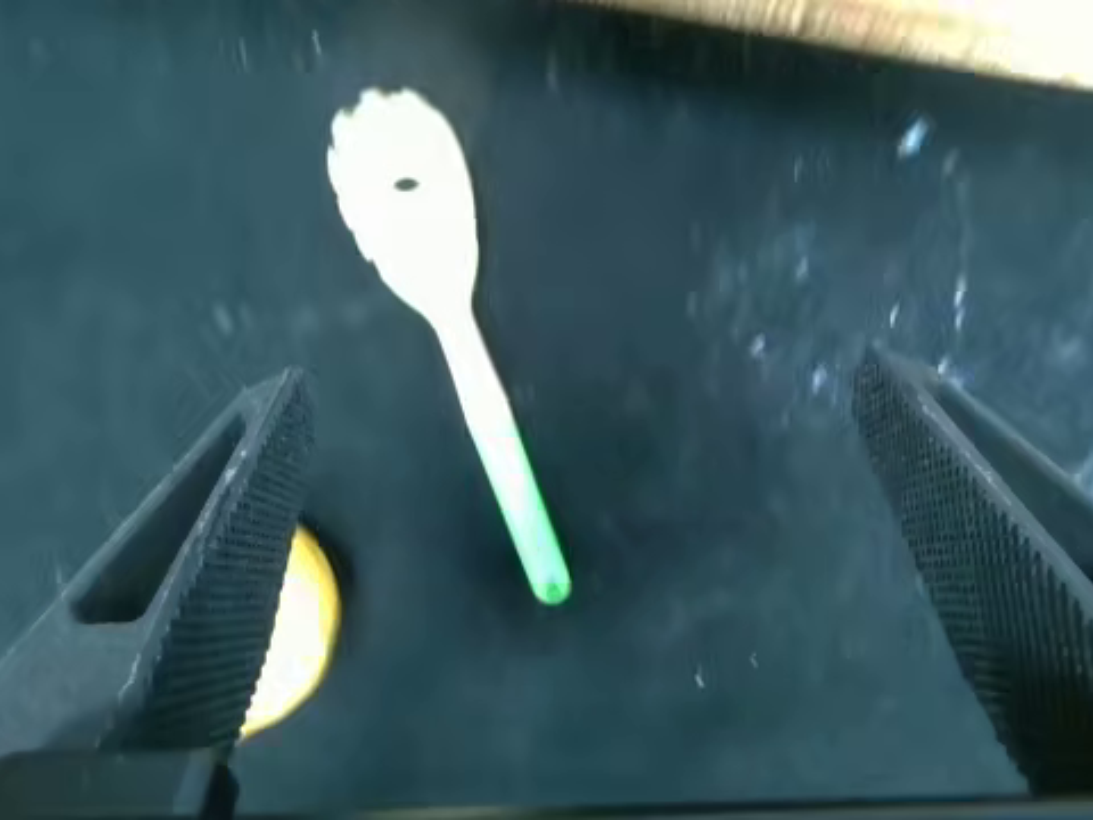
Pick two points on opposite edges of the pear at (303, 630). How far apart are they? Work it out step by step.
Real span ≈ 5.3 cm
Endpoints: (278, 723), (325, 554)
Span in the image = √((325 − 278)² + (723 − 554)²) = 175 px
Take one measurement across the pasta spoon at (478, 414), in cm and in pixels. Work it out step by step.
Real span ≈ 17.8 cm
Endpoints: (371, 90), (541, 602)
Span in the image = √((541 − 371)² + (602 − 90)²) = 539 px
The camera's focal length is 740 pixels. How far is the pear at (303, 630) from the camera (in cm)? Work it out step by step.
Distance from the camera = focal length × real span ÷ span in the image = 740 × 5.3 ÷ 175 = 22.4 cm
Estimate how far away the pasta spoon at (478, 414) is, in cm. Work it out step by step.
Distance from the camera = focal length × real span ÷ span in the image = 740 × 17.8 ÷ 539 = 24.4 cm
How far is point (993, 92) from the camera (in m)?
0.229
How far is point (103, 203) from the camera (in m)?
0.211
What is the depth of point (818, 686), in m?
0.308
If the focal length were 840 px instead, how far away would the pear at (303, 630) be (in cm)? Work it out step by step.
Distance from the camera = focal length × real span ÷ span in the image = 840 × 5.3 ÷ 175 = 25.4 cm
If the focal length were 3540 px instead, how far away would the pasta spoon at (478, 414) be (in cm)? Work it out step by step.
Distance from the camera = focal length × real span ÷ span in the image = 3540 × 17.8 ÷ 539 = 116.9 cm
